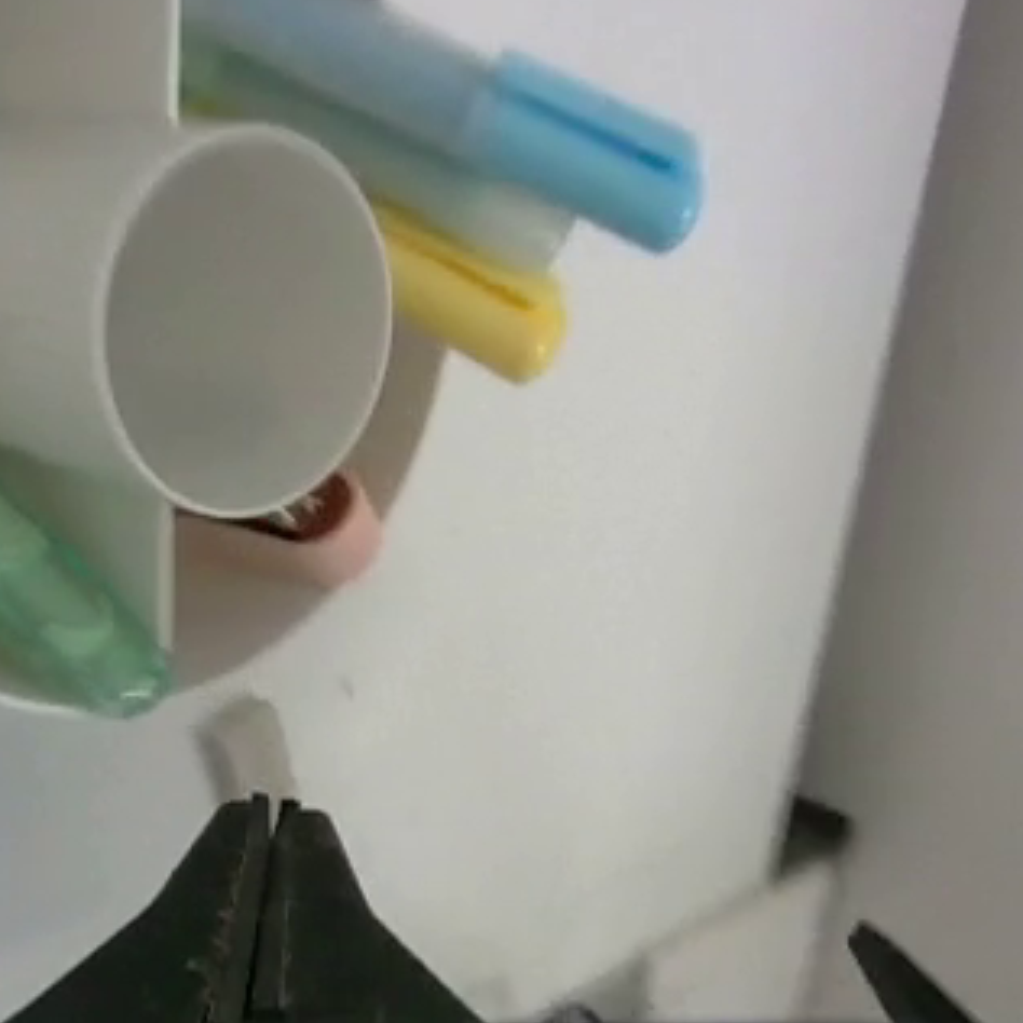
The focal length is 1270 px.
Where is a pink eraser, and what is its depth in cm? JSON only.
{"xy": [338, 551], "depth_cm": 26.2}
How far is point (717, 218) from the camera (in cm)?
48.9
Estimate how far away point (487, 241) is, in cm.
24.0
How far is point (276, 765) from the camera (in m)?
0.398
